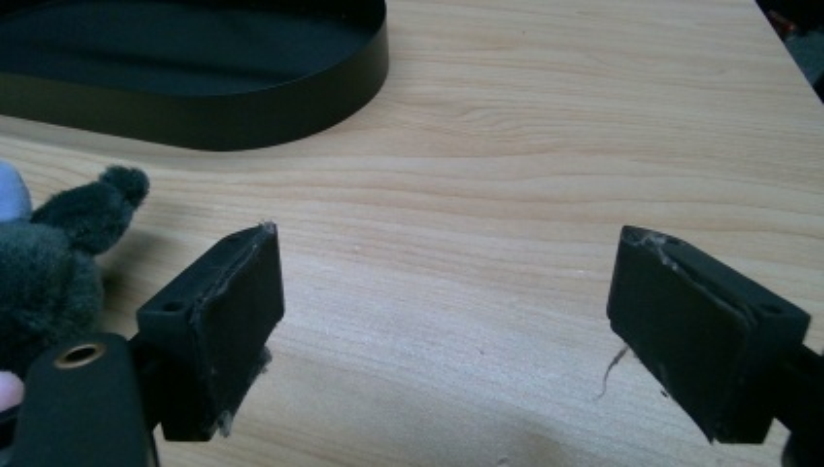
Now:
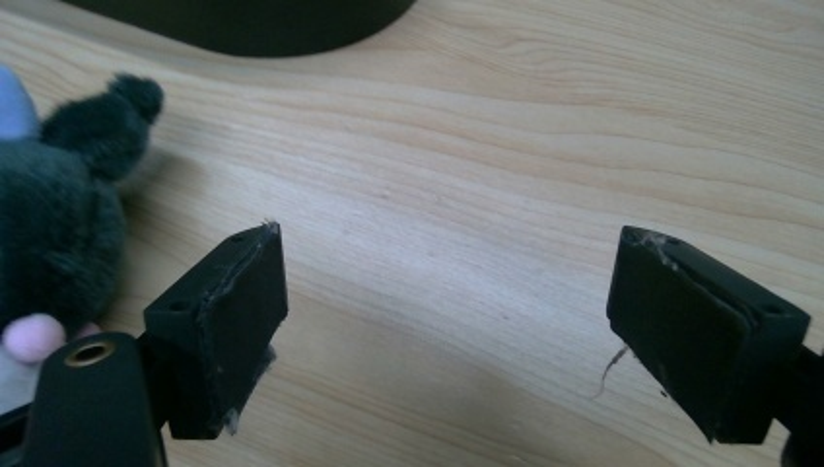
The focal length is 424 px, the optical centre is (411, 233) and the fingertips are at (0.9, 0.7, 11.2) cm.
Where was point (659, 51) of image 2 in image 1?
[605, 102]
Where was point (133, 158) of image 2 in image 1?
[114, 233]
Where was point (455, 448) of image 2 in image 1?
out of view
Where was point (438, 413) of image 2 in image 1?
[417, 458]
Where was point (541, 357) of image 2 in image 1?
[522, 388]
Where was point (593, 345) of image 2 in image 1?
[576, 370]
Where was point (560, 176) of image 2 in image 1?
[524, 215]
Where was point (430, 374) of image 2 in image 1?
[407, 416]
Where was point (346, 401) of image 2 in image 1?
[318, 454]
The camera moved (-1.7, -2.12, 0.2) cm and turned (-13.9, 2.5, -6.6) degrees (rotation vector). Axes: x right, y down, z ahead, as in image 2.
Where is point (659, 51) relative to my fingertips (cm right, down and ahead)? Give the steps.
Same point in image 1: (605, 102)
Lens distortion: small
With the camera's turn undone = (605, 102) rotated by (13.9, -2.5, 6.6) degrees = (623, 8)
Shift in y = 8 - 51 = -43 px
Pixels from centre = 8 - 233 = -225 px
Depth = (focal length * move down - pixels from centre * move ahead) / shift = (424 * (-2.12) - (-225) * 0.2) / (-43) = (-898.88 - (-45)) / (-43) = -853.88 / (-43) = 19.9 cm
Right of the camera: about 11.8 cm
Down from the camera: about -8.6 cm
From the fingertips = (right, down, depth) - fingertips = (11.8, -8.6, 19.9) - (0.9, 0.7, 11.2) = (10.9, -9.3, 8.7) cm
Between the fingers? no
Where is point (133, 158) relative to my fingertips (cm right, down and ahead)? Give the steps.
Same point in image 1: (114, 233)
Lens distortion: small
With the camera's turn undone = (114, 233) rotated by (13.9, -2.5, 6.6) degrees = (81, 88)
Shift in y = 88 - 158 = -70 px
Pixels from centre = 88 - 233 = -145 px
Depth = (focal length * move down - pixels from centre * move ahead) / shift = (424 * (-2.12) - (-145) * 0.2) / (-70) = (-898.88 - (-29)) / (-70) = -869.88 / (-70) = 12.4 cm
Right of the camera = (x - centre x) * depth / focal length = (133 - 411) * 12.4 / 424 = -8.1 cm
Down from the camera = (y - centre y) * depth / focal length = (158 - 233) * 12.4 / 424 = -2.2 cm
From the fingertips = (right, down, depth) - fingertips = (-8.1, -2.2, 12.4) - (0.9, 0.7, 11.2) = (-9.0, -2.9, 1.2) cm
Between the fingers? no
